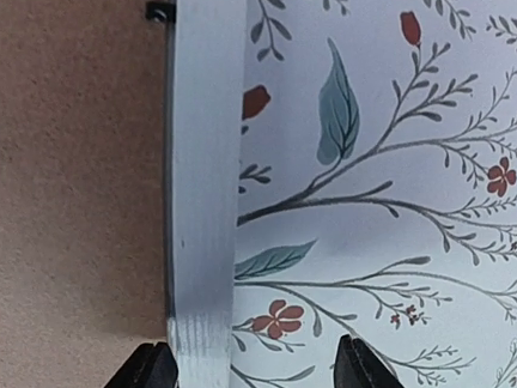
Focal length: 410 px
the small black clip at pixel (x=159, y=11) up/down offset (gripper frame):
Up: 8 cm.
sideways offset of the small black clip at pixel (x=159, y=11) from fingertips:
Left: 2 cm.
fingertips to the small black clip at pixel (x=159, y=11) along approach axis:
3 cm.
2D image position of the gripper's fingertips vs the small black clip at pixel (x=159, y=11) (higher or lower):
Lower.
